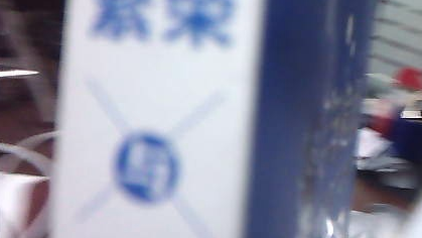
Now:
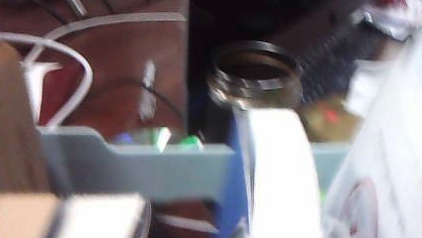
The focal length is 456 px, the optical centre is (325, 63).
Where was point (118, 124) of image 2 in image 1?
out of view
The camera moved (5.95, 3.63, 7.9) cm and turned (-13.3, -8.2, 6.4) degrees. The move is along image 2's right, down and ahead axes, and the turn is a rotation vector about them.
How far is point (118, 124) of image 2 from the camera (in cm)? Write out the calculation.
Match in image 1: out of view, so can't triangulate
Depth by eye ≈ 52.3 cm
